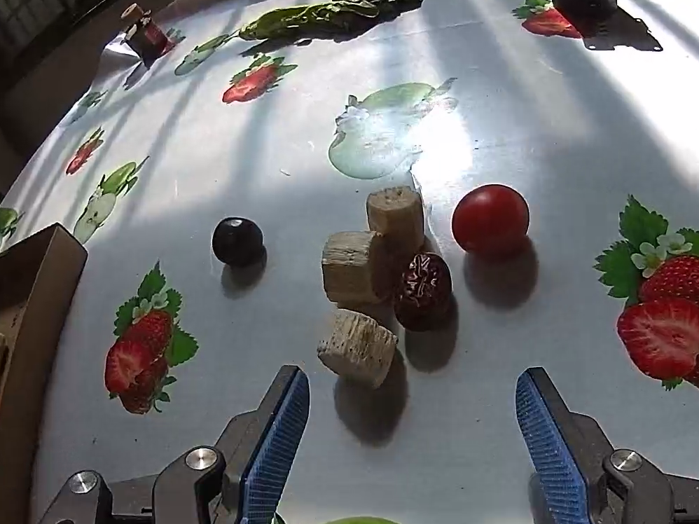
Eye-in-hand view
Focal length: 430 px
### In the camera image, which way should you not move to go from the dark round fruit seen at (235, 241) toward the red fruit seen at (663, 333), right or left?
Left

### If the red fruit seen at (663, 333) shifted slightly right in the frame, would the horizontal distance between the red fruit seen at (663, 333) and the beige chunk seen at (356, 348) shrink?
No

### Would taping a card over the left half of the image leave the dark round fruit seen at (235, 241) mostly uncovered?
No

